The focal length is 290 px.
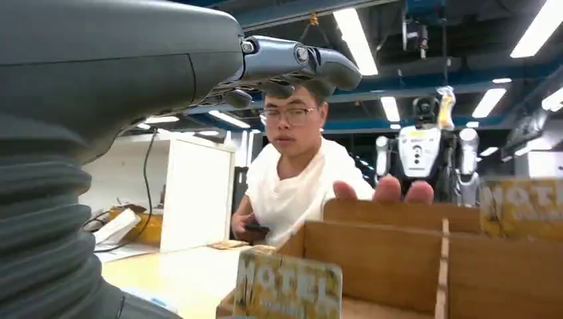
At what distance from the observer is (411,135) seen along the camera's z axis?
1.770m

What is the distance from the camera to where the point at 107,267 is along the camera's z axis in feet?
1.413

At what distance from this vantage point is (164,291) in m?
0.364

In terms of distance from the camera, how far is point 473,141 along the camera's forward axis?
5.254 ft

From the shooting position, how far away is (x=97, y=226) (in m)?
0.630
